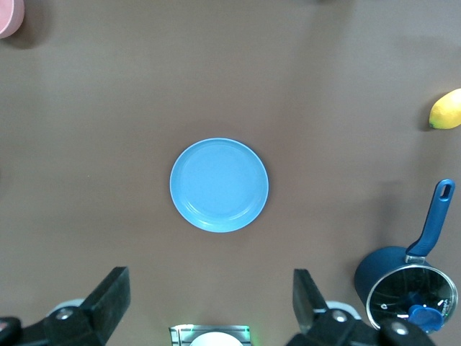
Query: aligned with the blue plate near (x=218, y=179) within 3 centimetres?
Result: yes
Query: Ignoring left-right and up-down, how far ahead of the fingers along the gripper's pointing direction is the blue plate?
Result: 41.4 centimetres
